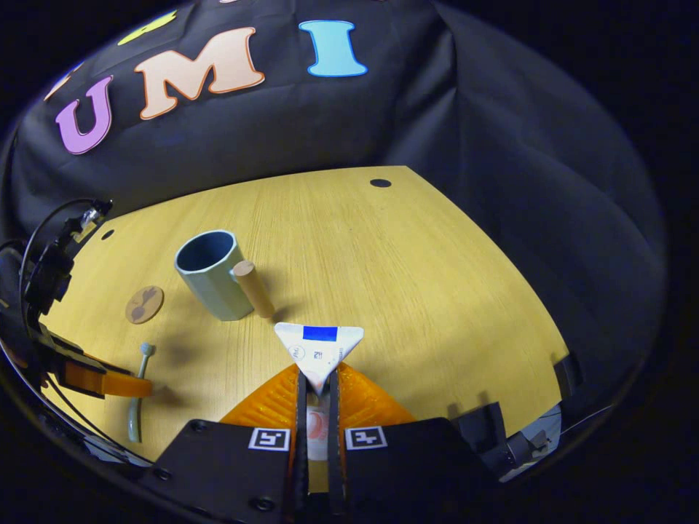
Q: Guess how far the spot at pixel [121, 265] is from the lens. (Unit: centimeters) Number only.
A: 32.1
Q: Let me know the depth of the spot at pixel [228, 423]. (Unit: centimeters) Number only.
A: 6.1
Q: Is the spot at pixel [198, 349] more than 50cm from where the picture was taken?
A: no
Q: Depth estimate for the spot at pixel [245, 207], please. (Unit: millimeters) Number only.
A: 470
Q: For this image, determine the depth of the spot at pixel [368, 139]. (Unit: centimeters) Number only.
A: 61.8
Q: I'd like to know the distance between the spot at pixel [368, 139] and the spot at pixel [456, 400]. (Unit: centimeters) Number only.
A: 72.3
